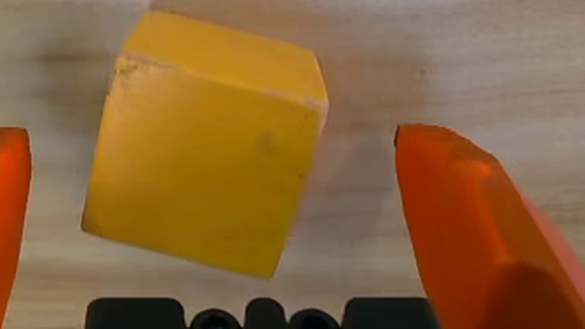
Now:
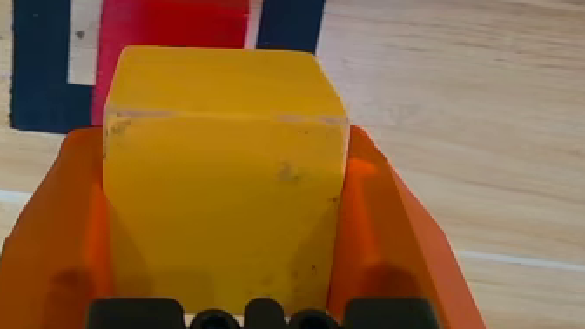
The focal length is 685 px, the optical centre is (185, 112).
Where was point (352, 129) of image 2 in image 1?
moved
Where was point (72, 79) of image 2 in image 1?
out of view
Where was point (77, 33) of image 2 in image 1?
out of view
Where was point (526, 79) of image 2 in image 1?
out of view
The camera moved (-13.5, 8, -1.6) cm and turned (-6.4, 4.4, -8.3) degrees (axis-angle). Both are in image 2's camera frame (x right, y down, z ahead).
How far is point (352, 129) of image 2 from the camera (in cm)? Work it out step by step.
Same point in image 1: it moved, so can't triangulate
Depth by eye ≈ 14.3 cm
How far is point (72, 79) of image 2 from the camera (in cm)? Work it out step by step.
Same point in image 1: out of view, so can't triangulate
Depth by eye ≈ 23.5 cm
